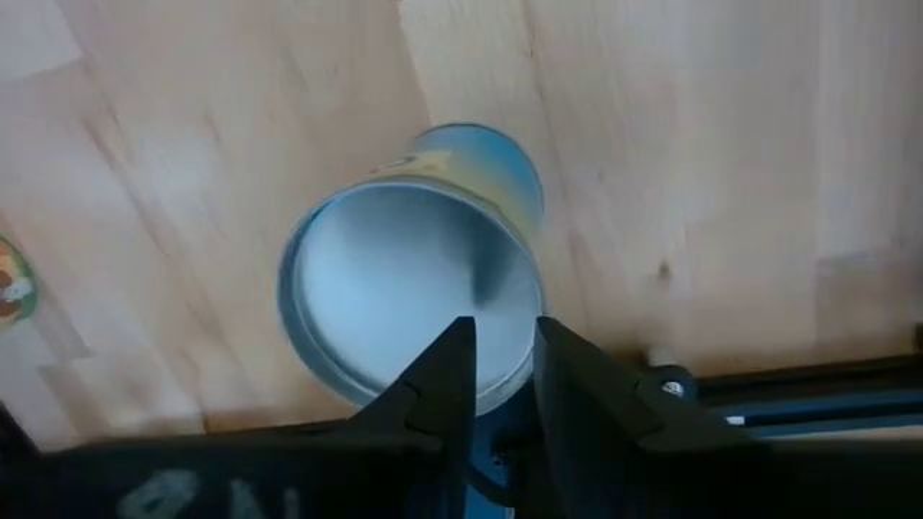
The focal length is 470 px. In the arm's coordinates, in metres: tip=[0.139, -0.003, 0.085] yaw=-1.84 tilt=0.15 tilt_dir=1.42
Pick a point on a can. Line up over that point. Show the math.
Can: pixel (18, 281)
Going straight down, the gripper lands at: (521, 215)
Error right in the image ≈ -0.268 m
Error up in the image ≈ -0.049 m
Image right, in the arm's axes = (cos(yaw), sin(yaw)) = (cos(-1.84), sin(-1.84)) = (-0.266, -0.964)
Image up, in the arm's axes = (-sin(yaw), cos(yaw)) = (0.964, -0.266)
Move = error right × image right + error up × image up = -0.268 × (-0.266, -0.964) + (-0.049) × (0.964, -0.266) = (0.024, 0.271) m
Target = tip + move = (0.139, -0.003) + (0.024, 0.271) = (0.163, 0.268) m
Length of the move = √(0.024² + 0.271²) = 0.272 m
Lined up before moving (within 0.02 m)? 0.272 ≥ 0.02, so no
